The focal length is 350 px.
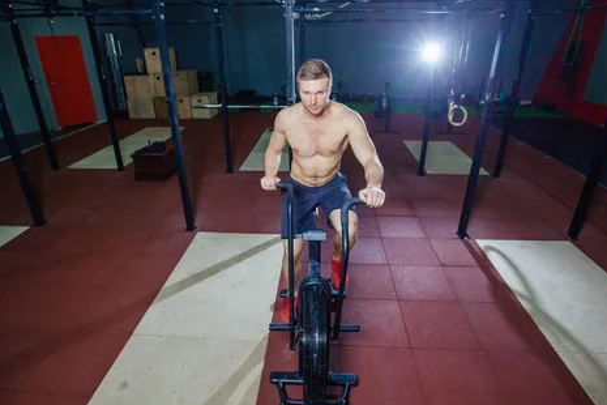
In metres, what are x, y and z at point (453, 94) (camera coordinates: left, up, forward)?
(-2.18, 1.57, 4.96)

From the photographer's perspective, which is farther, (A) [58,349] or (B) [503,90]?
(B) [503,90]

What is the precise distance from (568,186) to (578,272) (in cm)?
258

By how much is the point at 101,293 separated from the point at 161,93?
776 centimetres

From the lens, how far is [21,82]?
744 cm

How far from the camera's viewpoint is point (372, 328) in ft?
8.42

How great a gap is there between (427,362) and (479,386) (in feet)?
1.05

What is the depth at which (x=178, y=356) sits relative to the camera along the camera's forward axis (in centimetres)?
236

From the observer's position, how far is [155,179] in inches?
208

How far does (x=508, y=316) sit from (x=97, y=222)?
4284 mm

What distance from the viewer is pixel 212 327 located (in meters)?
2.59

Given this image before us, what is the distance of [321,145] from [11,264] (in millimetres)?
3197

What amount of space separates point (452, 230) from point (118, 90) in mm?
9440

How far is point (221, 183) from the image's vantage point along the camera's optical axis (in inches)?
204

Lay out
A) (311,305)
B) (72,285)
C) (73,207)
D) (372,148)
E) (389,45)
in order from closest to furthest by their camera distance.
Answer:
(311,305) → (372,148) → (72,285) → (73,207) → (389,45)

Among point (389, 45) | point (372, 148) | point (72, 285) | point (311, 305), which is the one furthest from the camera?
point (389, 45)

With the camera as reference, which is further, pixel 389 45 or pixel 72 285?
pixel 389 45

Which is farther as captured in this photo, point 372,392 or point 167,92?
point 167,92

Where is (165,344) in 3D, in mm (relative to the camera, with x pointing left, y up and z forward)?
(972, -994, 2456)

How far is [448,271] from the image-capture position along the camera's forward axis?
3212 mm

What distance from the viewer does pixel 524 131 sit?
8.13m

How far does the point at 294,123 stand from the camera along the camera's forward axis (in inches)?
95.3

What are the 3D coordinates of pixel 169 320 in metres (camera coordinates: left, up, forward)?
(1.02, -0.90, 2.65)
